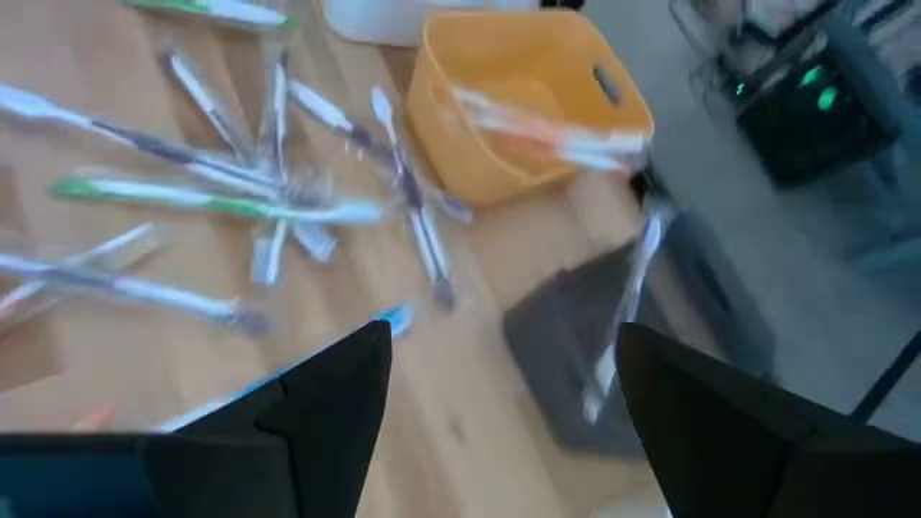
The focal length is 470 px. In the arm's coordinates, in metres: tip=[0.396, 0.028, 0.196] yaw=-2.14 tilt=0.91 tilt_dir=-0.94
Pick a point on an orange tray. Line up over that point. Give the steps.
Orange tray: at (554, 72)
Spot straight below the gripper: (329, 432)
Gap right in the image ≈ 0.174 m
Gap up in the image ≈ 0.348 m
Image right, in the arm's axes = (cos(yaw), sin(yaw)) = (cos(-2.14), sin(-2.14)) = (-0.539, -0.842)
Image up, in the arm's axes = (-sin(yaw), cos(yaw)) = (0.842, -0.539)
Move = gap right × image right + gap up × image up = 0.174 × (-0.539, -0.842) + 0.348 × (0.842, -0.539) = (0.199, -0.334) m
Target = tip + move = (0.396, 0.028) + (0.199, -0.334) = (0.595, -0.306) m
Distance to move = √(0.199² + (-0.334)²) = 0.389 m
Already lined up (within 0.02 m)? 0.389 ≥ 0.02, so no
